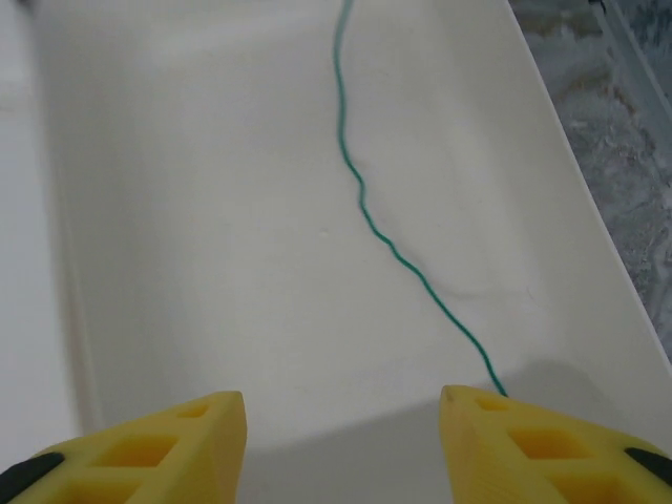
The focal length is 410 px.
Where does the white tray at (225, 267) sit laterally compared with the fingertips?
0.073 m to the left to line up with the white tray at (225, 267).

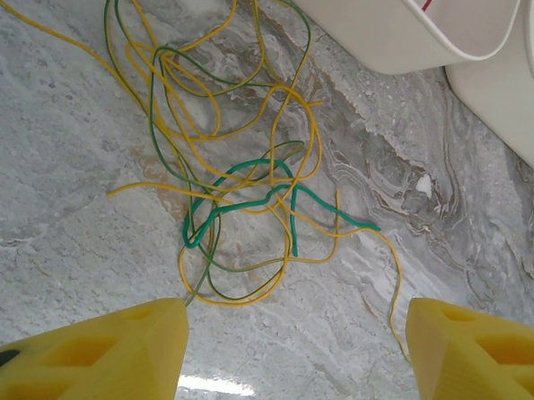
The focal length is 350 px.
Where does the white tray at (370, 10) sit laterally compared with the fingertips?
0.040 m to the right to line up with the white tray at (370, 10).

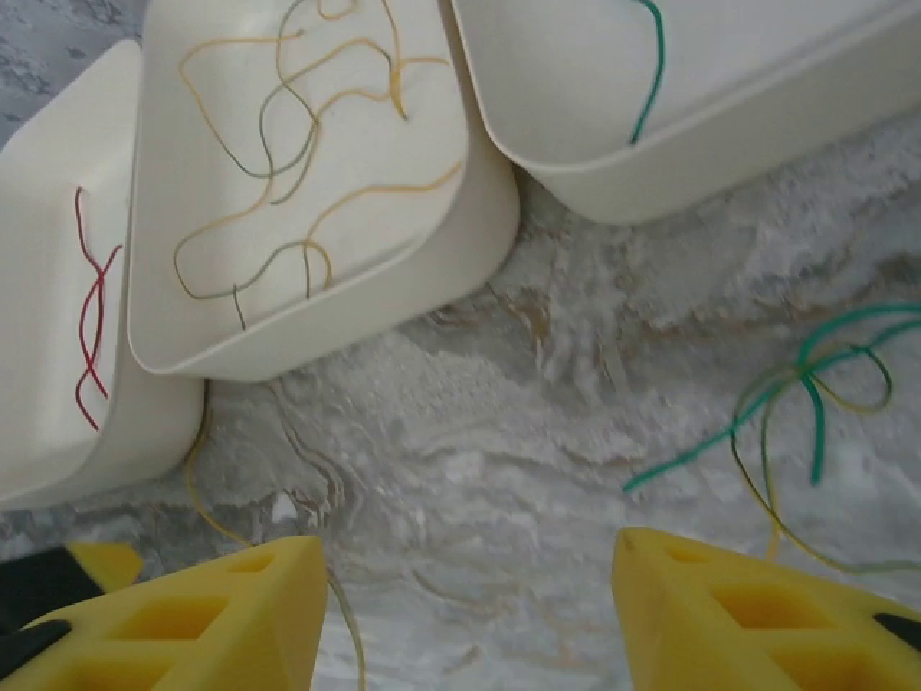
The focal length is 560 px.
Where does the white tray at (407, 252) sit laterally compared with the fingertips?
0.024 m to the left to line up with the white tray at (407, 252).

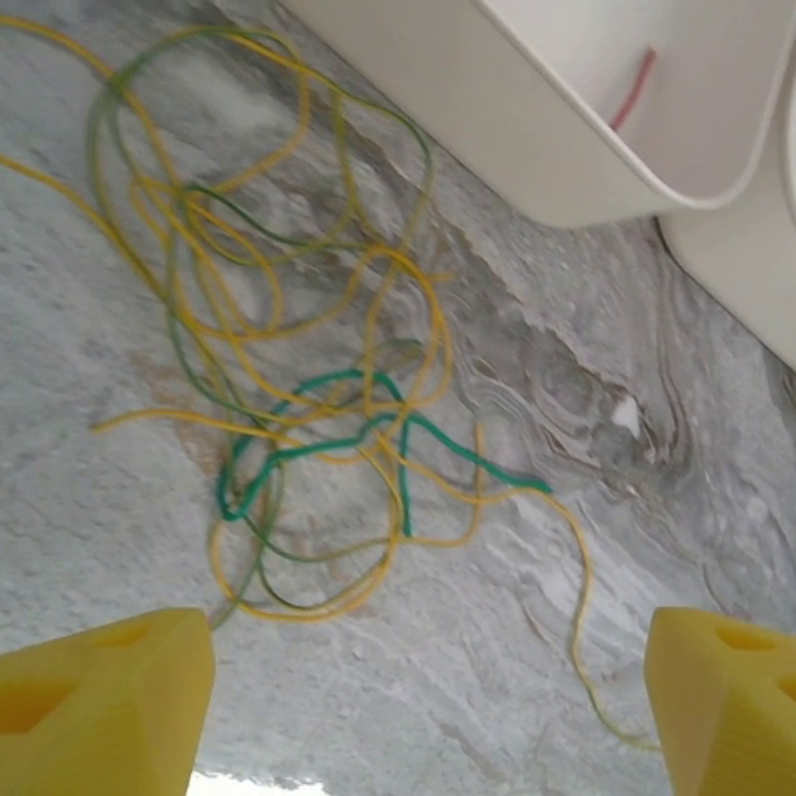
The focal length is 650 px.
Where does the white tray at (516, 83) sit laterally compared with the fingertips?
0.027 m to the right to line up with the white tray at (516, 83).

